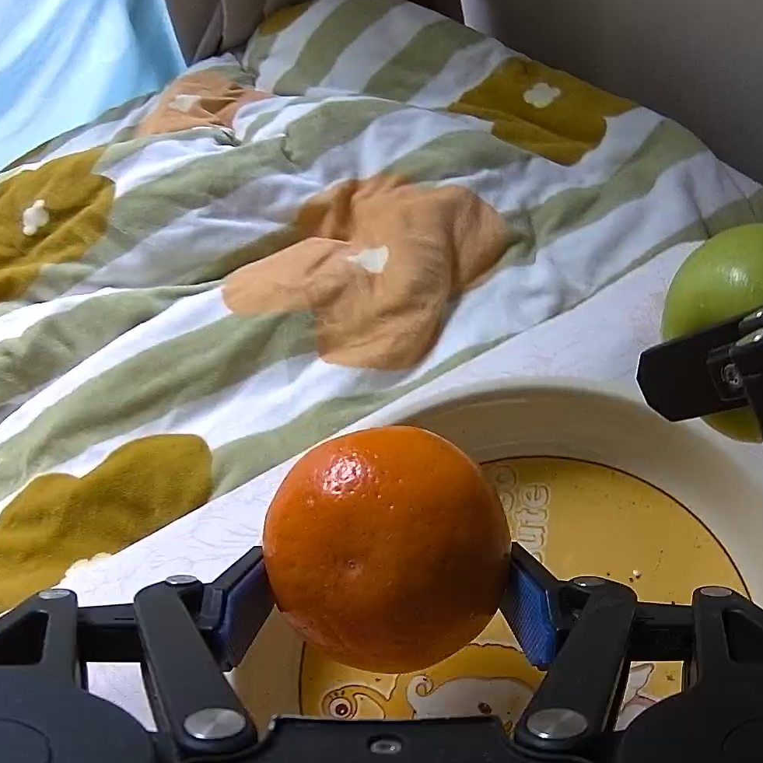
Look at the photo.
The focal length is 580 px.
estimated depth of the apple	11 cm
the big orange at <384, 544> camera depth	12 cm
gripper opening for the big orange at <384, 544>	5 cm
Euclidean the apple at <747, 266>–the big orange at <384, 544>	10 cm
